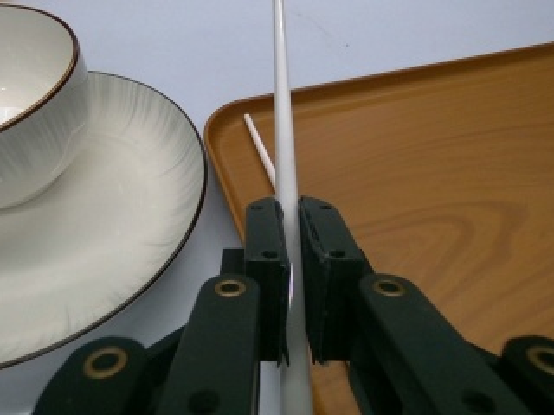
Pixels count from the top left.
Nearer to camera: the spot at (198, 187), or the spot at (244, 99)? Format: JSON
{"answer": "spot at (198, 187)"}
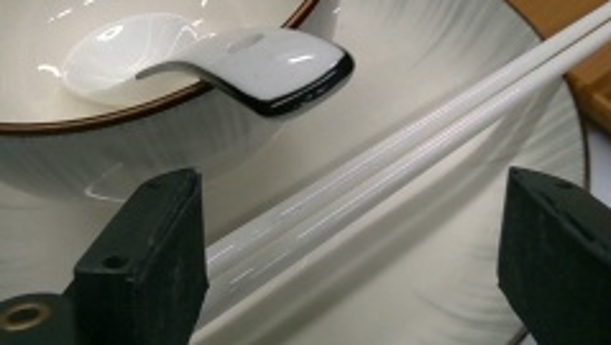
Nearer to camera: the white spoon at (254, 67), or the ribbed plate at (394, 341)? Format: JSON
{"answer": "white spoon"}
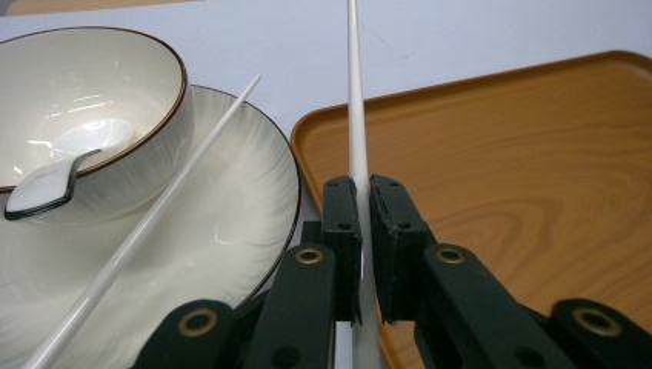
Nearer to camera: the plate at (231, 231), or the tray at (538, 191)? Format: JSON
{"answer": "plate"}
